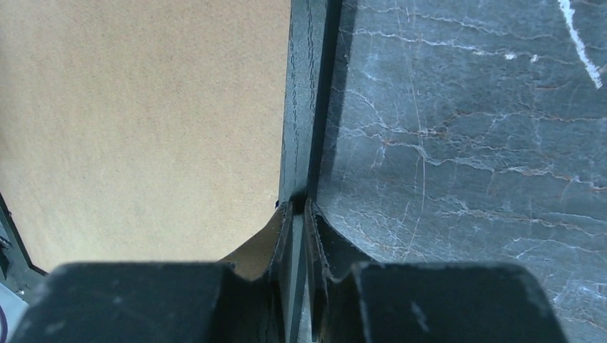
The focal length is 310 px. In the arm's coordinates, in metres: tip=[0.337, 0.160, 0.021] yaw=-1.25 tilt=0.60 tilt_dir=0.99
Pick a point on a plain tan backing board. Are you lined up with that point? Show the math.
Plain tan backing board: pixel (142, 81)
Spot straight below the gripper: (301, 204)
Error right in the image ≈ -0.104 m
Error up in the image ≈ 0.051 m
Image right, in the arm's axes = (cos(yaw), sin(yaw)) = (cos(-1.25), sin(-1.25)) = (0.315, -0.949)
Image up, in the arm's axes = (-sin(yaw), cos(yaw)) = (0.949, 0.315)
Move = error right × image right + error up × image up = -0.104 × (0.315, -0.949) + 0.051 × (0.949, 0.315) = (0.016, 0.115) m
New position = tip + move = (0.337, 0.160) + (0.016, 0.115) = (0.353, 0.275) m
Length of the move = √(0.016² + 0.115²) = 0.116 m
Lined up (within 0.02 m)? 0.116 ≥ 0.02, so no
